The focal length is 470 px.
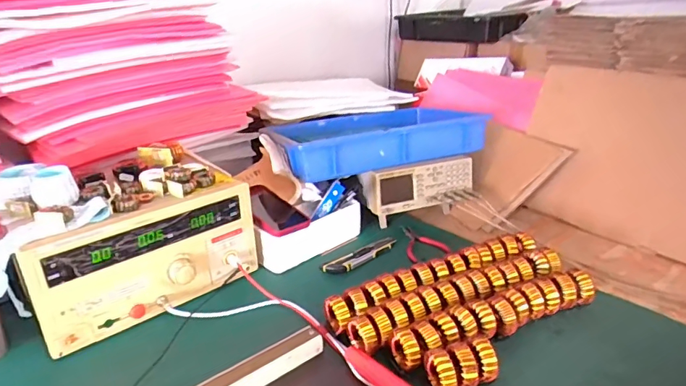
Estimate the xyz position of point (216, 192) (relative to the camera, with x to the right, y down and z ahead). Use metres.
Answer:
(-0.193, -0.001, 0.718)

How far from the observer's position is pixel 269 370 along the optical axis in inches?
21.68

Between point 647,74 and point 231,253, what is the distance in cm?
78.7

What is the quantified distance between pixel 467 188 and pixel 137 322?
63.0 cm

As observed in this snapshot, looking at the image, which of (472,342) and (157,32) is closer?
(472,342)

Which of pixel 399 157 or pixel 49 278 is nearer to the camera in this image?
pixel 49 278

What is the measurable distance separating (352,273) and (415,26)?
1021 millimetres

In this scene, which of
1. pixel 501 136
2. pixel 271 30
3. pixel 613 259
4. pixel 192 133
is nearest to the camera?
pixel 613 259

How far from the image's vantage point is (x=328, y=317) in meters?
0.653

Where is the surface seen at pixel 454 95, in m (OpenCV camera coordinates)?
(0.294, -0.259, 1.240)

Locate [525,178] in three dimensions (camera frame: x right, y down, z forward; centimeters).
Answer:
(35.4, -2.9, 91.0)

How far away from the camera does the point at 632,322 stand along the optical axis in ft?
2.135

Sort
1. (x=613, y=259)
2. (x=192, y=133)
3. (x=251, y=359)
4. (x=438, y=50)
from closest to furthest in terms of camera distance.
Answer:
(x=251, y=359)
(x=613, y=259)
(x=192, y=133)
(x=438, y=50)

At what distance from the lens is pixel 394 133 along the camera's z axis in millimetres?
868

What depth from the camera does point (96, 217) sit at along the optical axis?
62.9 centimetres

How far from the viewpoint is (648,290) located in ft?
2.374

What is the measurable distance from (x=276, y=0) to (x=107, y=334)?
1.322m

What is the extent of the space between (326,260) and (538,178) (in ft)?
1.401

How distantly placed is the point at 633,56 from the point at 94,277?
100.7 cm

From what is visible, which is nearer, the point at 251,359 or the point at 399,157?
the point at 251,359

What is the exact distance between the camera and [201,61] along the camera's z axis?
0.904 meters

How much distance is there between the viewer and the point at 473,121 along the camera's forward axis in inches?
37.10

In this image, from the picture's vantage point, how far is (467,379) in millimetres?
535
